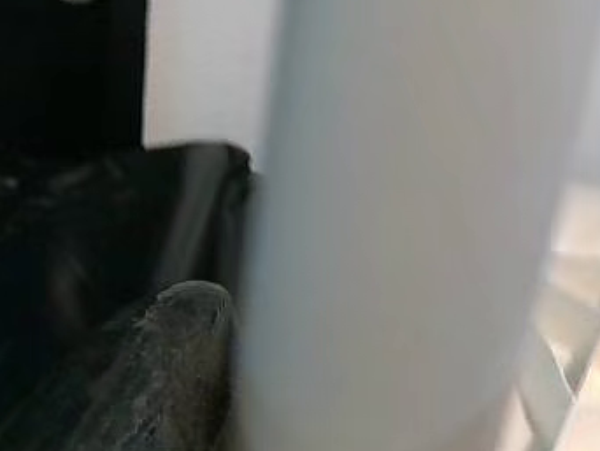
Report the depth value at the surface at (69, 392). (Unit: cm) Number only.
7.0

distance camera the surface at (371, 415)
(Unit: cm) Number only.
7.9

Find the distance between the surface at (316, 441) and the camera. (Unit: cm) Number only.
8.2

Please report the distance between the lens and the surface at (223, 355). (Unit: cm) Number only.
8.1

